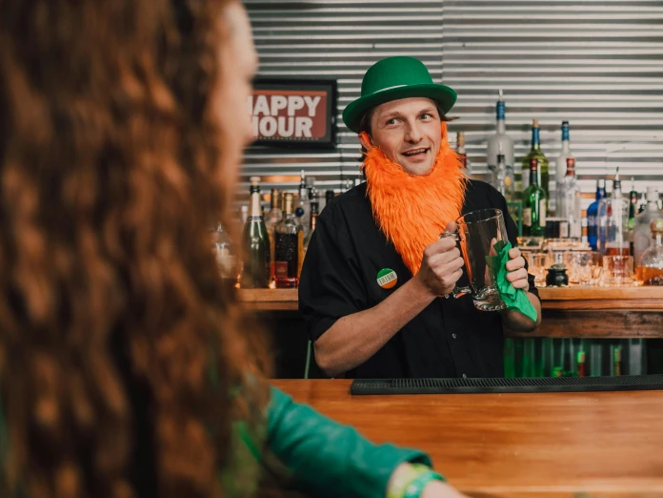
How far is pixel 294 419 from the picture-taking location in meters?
0.78

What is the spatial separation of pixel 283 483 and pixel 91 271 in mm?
368

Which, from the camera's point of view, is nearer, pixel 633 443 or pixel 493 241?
pixel 633 443

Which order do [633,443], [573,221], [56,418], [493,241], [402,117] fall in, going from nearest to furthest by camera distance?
[56,418] < [633,443] < [493,241] < [402,117] < [573,221]

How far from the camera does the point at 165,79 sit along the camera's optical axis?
0.53 metres

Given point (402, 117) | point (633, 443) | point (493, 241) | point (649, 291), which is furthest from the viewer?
point (649, 291)

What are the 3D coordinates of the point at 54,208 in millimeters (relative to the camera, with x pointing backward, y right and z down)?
(-485, -212, -31)

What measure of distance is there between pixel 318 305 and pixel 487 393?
2.33 feet

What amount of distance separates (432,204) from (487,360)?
19.9 inches

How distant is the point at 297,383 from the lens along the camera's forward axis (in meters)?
1.39

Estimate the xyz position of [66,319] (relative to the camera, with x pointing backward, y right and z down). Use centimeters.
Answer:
(-49, -21, 5)

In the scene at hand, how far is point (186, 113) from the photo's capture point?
54 cm

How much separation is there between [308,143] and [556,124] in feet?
3.99

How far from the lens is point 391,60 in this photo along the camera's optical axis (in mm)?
2019

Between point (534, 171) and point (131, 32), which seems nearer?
point (131, 32)

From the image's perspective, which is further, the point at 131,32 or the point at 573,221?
the point at 573,221

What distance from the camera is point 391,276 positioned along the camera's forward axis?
1952 millimetres

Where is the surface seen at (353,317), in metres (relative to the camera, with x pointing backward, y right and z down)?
(-1.77, 0.06, 0.19)

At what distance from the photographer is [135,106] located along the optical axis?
0.50 m

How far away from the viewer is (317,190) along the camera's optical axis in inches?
126

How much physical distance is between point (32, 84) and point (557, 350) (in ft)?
8.96

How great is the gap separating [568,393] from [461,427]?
334 millimetres

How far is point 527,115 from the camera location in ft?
10.4
